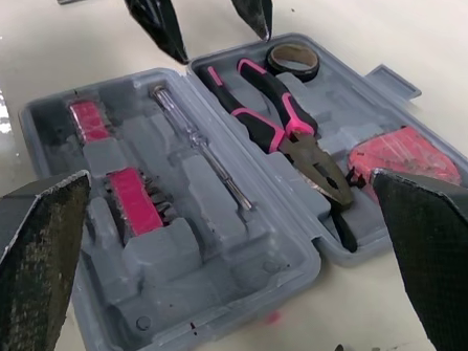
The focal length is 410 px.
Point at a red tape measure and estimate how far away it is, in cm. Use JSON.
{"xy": [405, 158], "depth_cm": 25.4}
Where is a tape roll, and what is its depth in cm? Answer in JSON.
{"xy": [297, 60], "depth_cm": 34.5}
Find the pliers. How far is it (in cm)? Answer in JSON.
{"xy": [303, 150], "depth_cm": 26.2}
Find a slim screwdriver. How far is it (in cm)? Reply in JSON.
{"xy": [202, 143], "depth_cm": 26.8}
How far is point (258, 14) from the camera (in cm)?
28.7
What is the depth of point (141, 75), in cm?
31.0
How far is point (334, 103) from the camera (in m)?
0.310
